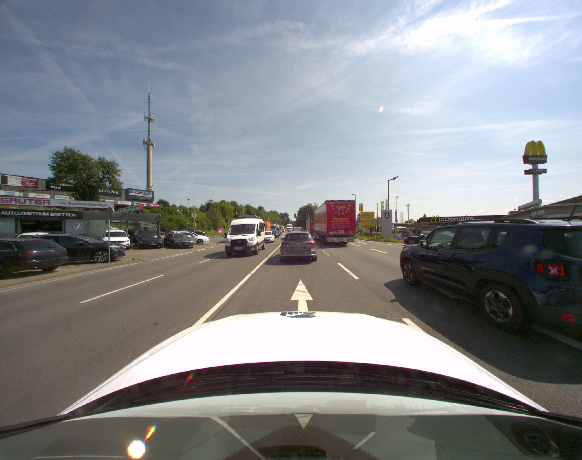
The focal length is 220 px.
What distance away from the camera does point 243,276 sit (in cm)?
728

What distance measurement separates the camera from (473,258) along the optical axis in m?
3.69

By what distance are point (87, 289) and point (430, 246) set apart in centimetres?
932

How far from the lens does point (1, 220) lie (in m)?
17.2

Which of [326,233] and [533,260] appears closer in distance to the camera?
[533,260]

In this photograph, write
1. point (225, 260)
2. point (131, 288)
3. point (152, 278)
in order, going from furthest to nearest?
point (225, 260)
point (152, 278)
point (131, 288)

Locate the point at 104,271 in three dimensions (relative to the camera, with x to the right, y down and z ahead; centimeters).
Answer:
(-829, 182, 949)

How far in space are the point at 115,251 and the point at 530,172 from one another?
1842 inches

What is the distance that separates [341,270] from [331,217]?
1075 cm

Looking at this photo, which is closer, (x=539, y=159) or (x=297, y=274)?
(x=297, y=274)

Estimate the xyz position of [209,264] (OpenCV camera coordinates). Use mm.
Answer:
(-4134, 1716, 10556)

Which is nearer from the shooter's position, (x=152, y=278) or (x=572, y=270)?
(x=572, y=270)

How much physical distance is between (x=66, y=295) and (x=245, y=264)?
562cm

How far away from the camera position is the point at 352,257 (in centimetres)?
1143

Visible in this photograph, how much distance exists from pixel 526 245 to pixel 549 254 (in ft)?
1.01

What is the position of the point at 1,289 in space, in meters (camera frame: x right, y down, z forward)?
(-8.93, 1.83, 6.62)

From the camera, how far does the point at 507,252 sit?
320 centimetres

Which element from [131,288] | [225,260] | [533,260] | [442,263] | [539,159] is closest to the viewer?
[533,260]

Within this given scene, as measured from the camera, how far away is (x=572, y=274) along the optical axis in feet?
8.60

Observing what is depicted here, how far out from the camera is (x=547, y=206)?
60.2 ft

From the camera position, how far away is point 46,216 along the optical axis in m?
18.5

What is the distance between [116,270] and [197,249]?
11.6 metres

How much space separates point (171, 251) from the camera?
731 inches
